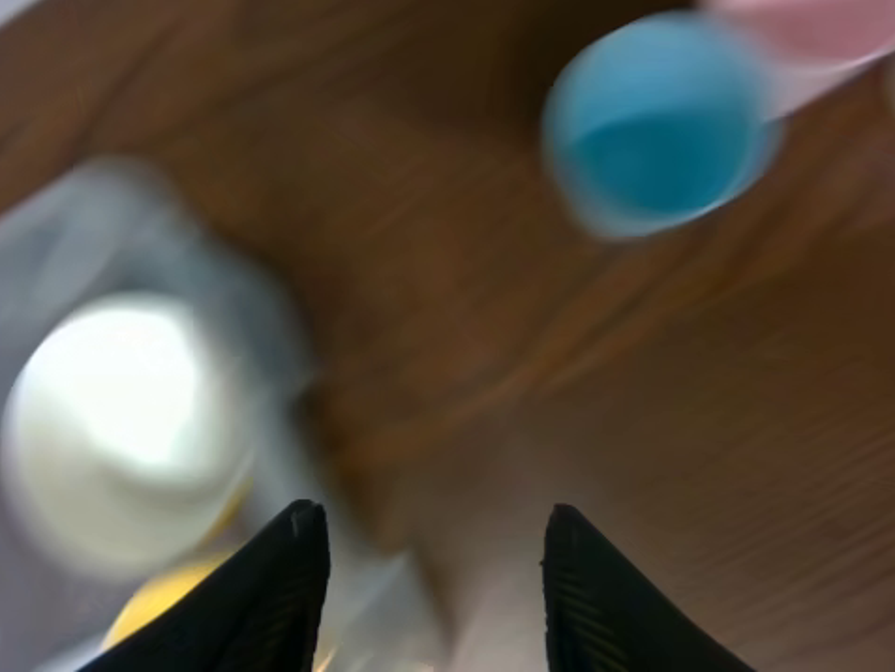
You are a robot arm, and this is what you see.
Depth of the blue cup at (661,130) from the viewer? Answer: 245 mm
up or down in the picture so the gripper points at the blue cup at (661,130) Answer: up
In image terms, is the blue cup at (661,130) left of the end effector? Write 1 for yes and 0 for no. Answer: 0
